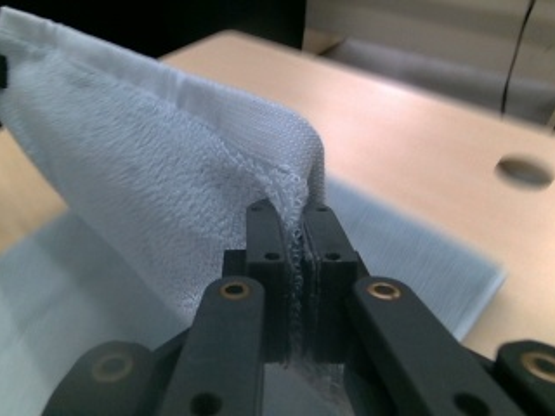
depth to point 250,247: 3.2 inches
point 196,51 observed depth: 25.2 inches
spatial distance point 196,51 to point 250,247: 25.2 inches
depth of point 337,210: 14.0 inches
